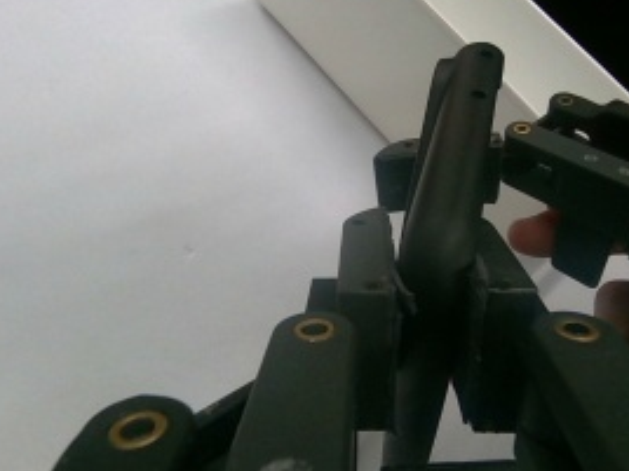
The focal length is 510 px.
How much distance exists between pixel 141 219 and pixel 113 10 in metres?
0.15

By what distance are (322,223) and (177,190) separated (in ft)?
0.26

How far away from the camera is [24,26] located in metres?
0.30

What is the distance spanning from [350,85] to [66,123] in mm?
169

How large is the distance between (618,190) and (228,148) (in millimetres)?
213

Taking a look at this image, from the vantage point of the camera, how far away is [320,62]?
350 millimetres

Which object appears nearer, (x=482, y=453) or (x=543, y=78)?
(x=482, y=453)

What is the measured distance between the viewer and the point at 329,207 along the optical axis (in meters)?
0.30

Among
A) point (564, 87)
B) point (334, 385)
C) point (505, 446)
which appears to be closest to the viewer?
point (334, 385)

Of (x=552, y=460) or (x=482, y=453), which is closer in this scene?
(x=552, y=460)

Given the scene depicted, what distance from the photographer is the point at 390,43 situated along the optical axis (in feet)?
0.97

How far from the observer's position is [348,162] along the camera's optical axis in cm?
32.2

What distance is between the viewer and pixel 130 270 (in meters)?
0.24

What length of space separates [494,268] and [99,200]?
0.720ft

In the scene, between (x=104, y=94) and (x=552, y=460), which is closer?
(x=552, y=460)

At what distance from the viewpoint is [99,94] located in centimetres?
28.9

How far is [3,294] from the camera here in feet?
0.72

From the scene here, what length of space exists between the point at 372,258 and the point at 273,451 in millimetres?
44

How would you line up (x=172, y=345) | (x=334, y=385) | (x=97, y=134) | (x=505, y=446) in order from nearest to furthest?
(x=334, y=385) → (x=172, y=345) → (x=505, y=446) → (x=97, y=134)

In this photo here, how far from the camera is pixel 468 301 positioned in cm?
8.5

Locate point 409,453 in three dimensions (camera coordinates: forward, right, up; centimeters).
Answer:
(10.9, 2.1, -4.8)

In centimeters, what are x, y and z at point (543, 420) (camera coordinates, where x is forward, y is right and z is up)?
(6.7, 3.2, -2.6)

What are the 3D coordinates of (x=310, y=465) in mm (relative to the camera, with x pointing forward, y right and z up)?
(51, 0, -23)
